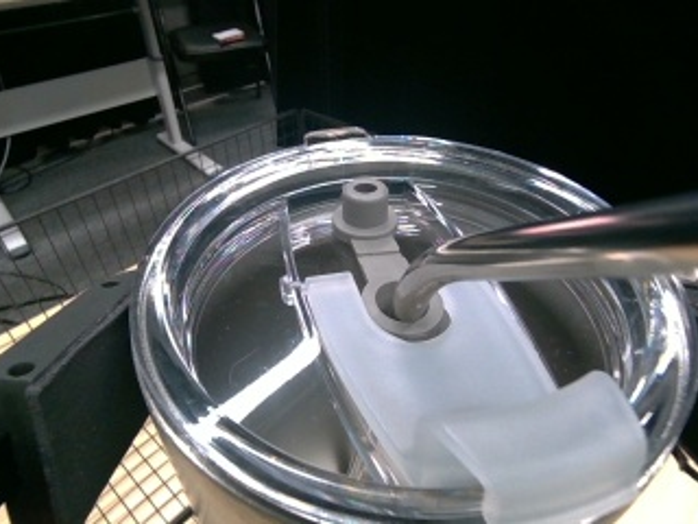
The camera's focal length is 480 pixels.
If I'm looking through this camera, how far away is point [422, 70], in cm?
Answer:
114.5 centimeters
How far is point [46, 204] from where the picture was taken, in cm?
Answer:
176.8 centimeters
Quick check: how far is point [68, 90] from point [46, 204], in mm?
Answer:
430 millimeters
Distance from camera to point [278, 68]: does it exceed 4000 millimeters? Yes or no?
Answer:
No
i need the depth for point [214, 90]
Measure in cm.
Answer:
251.2 centimeters
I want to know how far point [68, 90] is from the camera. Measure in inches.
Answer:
68.8 inches
